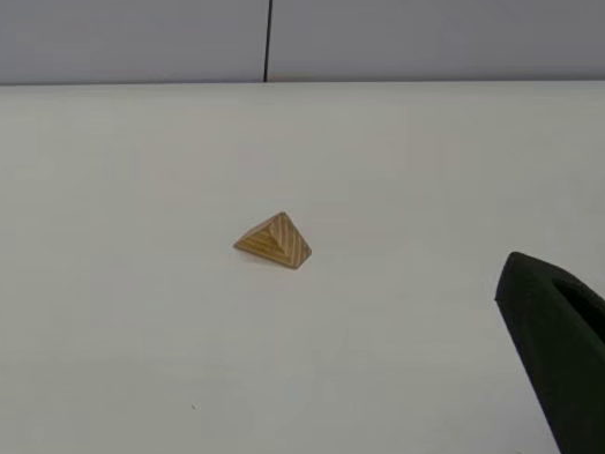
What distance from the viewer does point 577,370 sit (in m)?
0.107

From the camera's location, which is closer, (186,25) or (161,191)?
(161,191)

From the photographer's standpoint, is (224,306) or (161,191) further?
(161,191)

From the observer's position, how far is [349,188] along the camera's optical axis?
1.899ft

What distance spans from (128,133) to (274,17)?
0.595ft

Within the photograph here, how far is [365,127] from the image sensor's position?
66.9 cm

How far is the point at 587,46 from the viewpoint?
778mm

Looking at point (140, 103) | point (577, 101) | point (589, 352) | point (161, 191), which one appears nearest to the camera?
point (589, 352)

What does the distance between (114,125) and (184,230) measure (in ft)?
0.575

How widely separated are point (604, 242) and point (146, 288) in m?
0.315

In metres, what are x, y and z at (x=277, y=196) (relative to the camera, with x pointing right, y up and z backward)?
(-0.021, 0.021, -0.561)

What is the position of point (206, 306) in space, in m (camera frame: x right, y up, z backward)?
(-0.059, -0.048, -0.447)

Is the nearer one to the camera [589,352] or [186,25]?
[589,352]

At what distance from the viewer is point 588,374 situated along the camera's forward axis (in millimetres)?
104

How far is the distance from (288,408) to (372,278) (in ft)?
0.425

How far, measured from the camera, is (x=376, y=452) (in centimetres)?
36.7

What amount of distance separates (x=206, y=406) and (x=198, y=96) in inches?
15.22

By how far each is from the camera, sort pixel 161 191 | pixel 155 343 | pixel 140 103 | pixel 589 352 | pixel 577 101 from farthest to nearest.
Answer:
1. pixel 577 101
2. pixel 140 103
3. pixel 161 191
4. pixel 155 343
5. pixel 589 352

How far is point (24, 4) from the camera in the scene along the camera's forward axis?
0.664 m

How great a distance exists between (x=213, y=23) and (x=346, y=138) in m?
0.172

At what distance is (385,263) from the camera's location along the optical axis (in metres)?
0.501

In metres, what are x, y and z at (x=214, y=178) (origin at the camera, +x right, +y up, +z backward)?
(-0.069, 0.037, -0.576)

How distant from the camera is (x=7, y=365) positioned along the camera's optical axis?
38.5 cm
